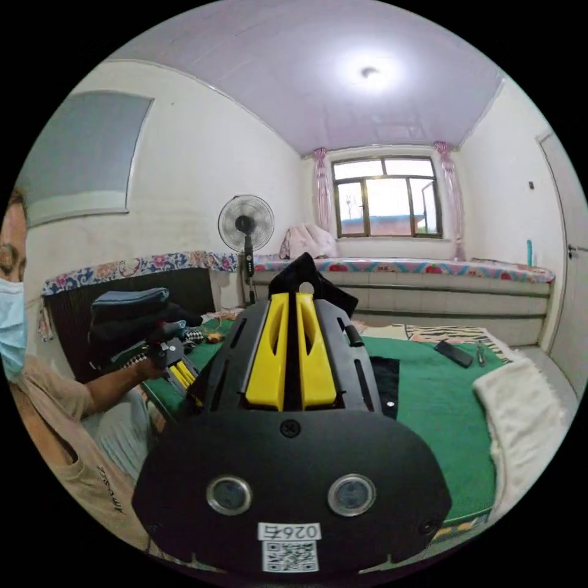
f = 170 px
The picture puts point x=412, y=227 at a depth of 276 cm.
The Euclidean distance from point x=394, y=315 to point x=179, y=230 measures 204 cm.
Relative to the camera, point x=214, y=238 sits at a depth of 158 cm.
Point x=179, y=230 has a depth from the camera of 124 cm.
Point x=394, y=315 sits 137 cm from the camera.
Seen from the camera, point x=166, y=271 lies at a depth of 112 cm.
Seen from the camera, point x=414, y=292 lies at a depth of 126 cm.
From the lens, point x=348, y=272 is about 147 cm away.
